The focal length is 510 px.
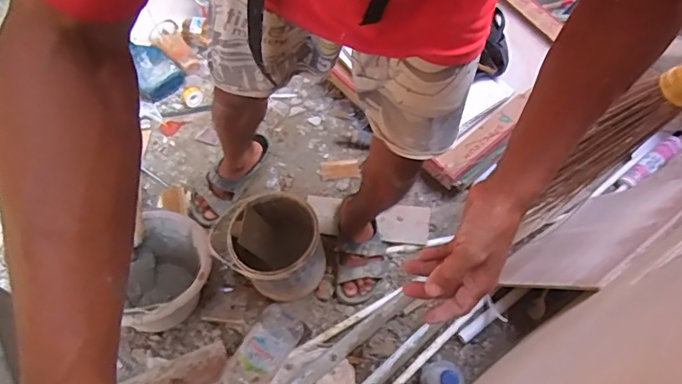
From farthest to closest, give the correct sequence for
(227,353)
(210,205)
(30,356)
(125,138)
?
(210,205), (227,353), (125,138), (30,356)

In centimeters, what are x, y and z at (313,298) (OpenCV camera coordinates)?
(-5.9, 22.9, 111.1)

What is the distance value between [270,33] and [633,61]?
0.423m

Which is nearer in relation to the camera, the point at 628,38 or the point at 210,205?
the point at 628,38

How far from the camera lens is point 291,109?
53.07 inches

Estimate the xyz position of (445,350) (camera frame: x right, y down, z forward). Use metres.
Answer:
(0.217, 0.328, 1.065)

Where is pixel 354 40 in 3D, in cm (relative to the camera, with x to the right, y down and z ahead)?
(1.7, -18.3, 60.6)

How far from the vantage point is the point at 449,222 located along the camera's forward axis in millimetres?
1236

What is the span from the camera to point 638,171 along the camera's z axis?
1.233 meters

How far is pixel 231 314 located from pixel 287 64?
583 mm

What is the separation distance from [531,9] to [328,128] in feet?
1.956

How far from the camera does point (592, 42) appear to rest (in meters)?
0.420

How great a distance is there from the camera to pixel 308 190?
1237 mm

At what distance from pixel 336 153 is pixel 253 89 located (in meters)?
0.592

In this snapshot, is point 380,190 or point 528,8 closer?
point 380,190

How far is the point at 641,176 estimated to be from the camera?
1232 mm

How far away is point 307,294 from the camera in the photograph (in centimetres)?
110.7

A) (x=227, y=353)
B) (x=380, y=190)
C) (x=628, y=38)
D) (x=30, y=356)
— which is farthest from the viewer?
(x=227, y=353)

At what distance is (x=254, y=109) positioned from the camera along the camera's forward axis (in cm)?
89.9

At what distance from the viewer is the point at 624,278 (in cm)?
77.6

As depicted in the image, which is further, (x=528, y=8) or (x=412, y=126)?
(x=528, y=8)

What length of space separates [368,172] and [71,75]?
26.51 inches

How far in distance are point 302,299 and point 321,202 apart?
0.236m
